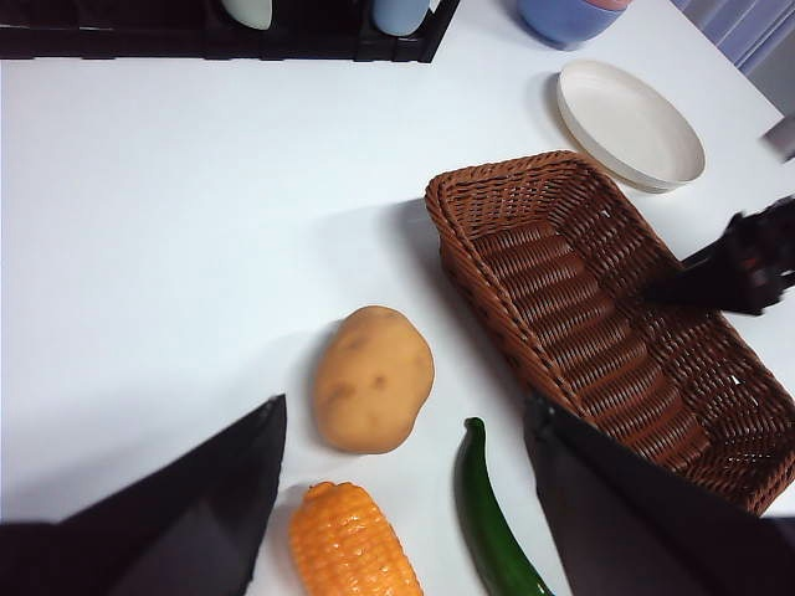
Looking down the gripper's axis, the fingertips are behind the basket at pixel x=550, y=253 by 13.9 inches.
To line up with the basket at pixel x=550, y=253, the gripper must shift right.
